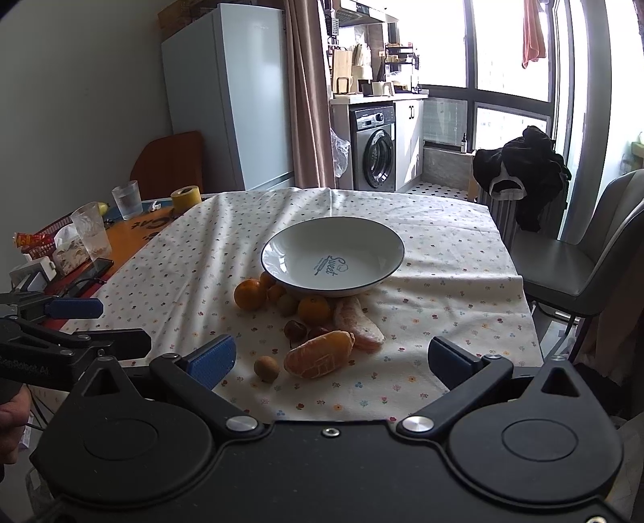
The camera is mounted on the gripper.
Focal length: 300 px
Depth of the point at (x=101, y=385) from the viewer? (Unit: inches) 2.6 inches, roughly.
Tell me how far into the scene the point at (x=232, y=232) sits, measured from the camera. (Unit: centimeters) The depth is 58.3 centimeters.
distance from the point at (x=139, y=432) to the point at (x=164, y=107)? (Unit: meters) About 1.693 meters.
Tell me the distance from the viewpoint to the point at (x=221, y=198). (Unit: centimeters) Its depth is about 74.2 centimeters.
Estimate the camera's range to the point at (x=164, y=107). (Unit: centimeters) 124.1 centimeters, roughly.
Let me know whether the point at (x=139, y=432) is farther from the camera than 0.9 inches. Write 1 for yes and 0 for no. 1
